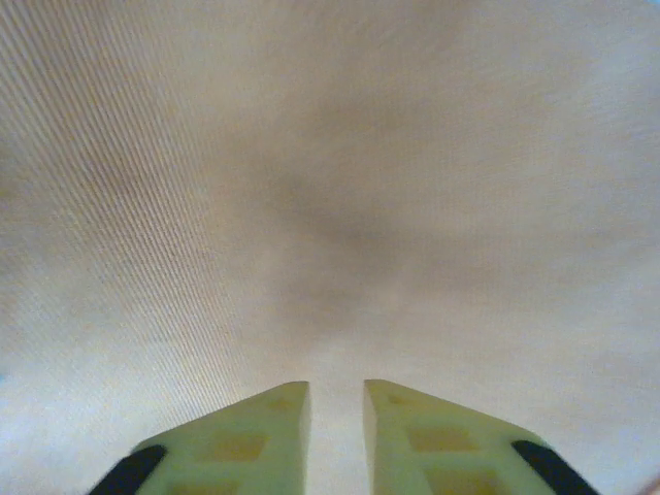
Compute the norm of the vector from the point at x=103, y=118 to the point at x=468, y=355.
Options: 11.8 cm | 18.9 cm
Answer:
11.8 cm
please estimate depth for the point at x=542, y=196
Options: 9.5 cm | 6.5 cm
Answer:
9.5 cm
Please tell me the depth of the point at x=367, y=189 as seen from the camera.
Options: 10.0 cm | 1.8 cm | 5.7 cm | 3.2 cm
Answer:
10.0 cm
Let me know the depth of the point at x=449, y=417.
Options: 14.7 cm | 3.5 cm | 7.1 cm | 30.2 cm
Answer:
7.1 cm
What distance separates the point at x=223, y=198 from the camera?
Options: 16.8 cm | 10.7 cm
Answer:
10.7 cm
Depth reading at the point at x=493, y=68?
Options: 38.7 cm | 8.5 cm | 18.1 cm
Answer:
8.5 cm
